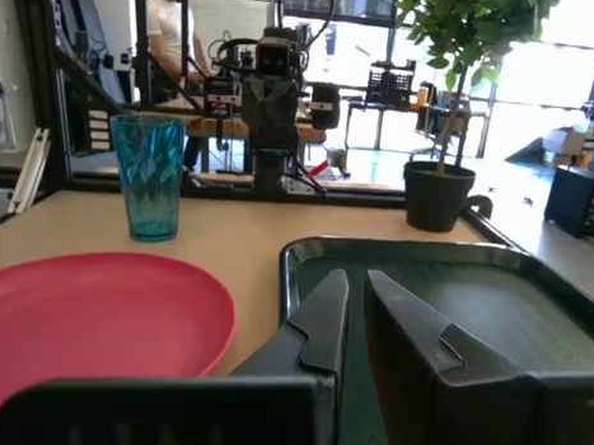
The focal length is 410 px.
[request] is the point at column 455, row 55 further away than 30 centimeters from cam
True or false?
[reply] true
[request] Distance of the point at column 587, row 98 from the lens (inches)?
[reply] Estimated at 201.8 inches.
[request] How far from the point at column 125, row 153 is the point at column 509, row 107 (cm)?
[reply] The distance is about 588.6 centimeters.
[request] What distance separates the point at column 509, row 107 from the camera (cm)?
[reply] Roughly 533.1 centimeters.
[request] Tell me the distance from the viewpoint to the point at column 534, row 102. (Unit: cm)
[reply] Its depth is about 524.8 centimeters.
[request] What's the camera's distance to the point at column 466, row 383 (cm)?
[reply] I'd estimate 5.1 centimeters.
